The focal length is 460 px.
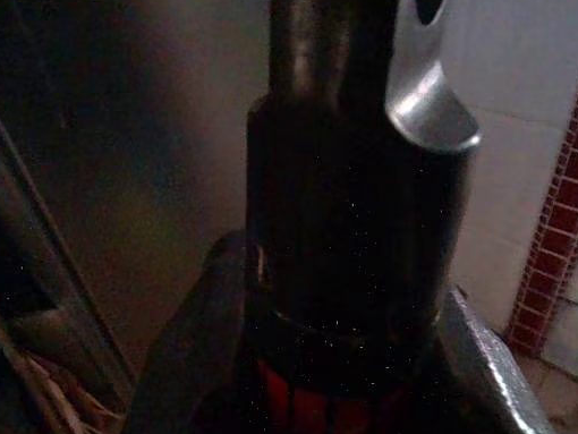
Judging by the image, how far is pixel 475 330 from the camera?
0.207ft

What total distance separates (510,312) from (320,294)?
3.256 feet

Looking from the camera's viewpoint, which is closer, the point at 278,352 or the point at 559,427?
the point at 278,352

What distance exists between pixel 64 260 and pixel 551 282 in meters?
0.788

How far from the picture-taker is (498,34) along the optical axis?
2.223 feet

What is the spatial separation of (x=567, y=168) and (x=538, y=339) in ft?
1.225

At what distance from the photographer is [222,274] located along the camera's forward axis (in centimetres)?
7.0

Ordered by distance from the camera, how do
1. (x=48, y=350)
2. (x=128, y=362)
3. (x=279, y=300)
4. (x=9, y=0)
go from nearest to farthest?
(x=279, y=300)
(x=9, y=0)
(x=128, y=362)
(x=48, y=350)

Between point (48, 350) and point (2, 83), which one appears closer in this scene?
point (2, 83)

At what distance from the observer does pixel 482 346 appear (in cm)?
6.1

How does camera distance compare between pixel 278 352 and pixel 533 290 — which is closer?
pixel 278 352

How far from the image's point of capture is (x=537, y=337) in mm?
902

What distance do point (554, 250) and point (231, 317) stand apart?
862mm

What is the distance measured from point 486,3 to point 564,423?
70.7cm

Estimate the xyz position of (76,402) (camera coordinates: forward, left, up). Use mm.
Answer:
(786, 368, -322)

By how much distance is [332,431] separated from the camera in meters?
0.062

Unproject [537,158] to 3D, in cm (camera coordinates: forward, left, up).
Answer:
(73.1, -39.0, 9.3)

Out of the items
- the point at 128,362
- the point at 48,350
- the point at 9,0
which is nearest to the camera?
the point at 9,0

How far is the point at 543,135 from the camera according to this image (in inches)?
27.81

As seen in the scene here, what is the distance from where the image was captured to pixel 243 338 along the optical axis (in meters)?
0.062

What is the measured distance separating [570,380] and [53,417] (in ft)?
3.098

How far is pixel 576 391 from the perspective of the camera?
84.8cm

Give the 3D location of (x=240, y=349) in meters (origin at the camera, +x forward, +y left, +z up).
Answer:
(0.060, 0.006, -0.017)
